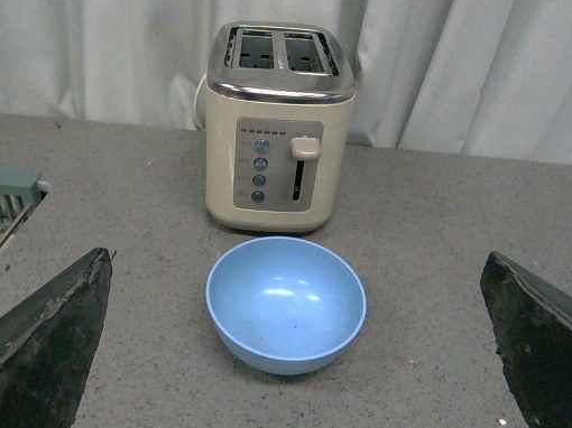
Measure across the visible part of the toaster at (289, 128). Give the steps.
Physical size ≈ 14.1 cm
Endpoints: (207, 121), (347, 133)
Size in the image = √((347 − 207)² + (133 − 121)²) = 141 px
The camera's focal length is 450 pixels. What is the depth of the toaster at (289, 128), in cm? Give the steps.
Depth = focal length × physical size ÷ size in the image = 450 × 14.1 ÷ 141 = 45.0 cm
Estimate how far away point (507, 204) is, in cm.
60.9
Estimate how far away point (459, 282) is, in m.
0.477
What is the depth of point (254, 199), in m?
0.482
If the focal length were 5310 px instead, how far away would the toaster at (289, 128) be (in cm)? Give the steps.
Depth = focal length × physical size ÷ size in the image = 5310 × 14.1 ÷ 141 = 531.0 cm
